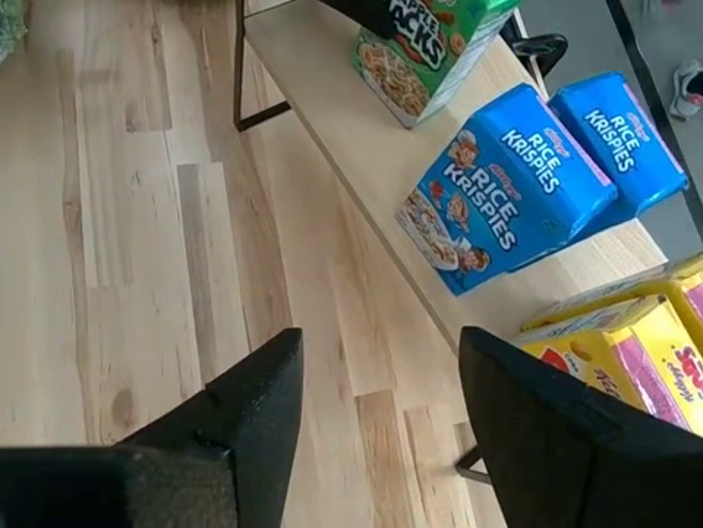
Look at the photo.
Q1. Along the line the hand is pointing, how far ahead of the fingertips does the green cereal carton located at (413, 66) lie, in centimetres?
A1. Something like 24.4cm.

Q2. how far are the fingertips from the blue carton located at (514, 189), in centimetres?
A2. The fingertips are 15.0cm from the blue carton located at (514, 189).

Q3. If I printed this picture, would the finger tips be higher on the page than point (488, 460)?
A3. Yes.

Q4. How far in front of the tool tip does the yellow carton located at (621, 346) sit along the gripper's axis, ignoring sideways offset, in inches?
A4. The yellow carton located at (621, 346) is 3.3in ahead.

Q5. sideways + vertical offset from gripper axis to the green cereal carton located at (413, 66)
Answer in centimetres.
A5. To line the gripper up with the green cereal carton located at (413, 66) in its own frame, it should move 3.5cm to the right and 6.8cm up.

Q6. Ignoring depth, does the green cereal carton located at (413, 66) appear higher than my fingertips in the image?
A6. Yes.

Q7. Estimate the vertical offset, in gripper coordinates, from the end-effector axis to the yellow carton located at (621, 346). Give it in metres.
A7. For the arm to point straight at the yellow carton located at (621, 346), its up/down shift in the gripper frame is 0.050m down.

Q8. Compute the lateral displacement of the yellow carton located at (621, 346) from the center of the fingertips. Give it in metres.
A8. From here, 0.110m to the right.

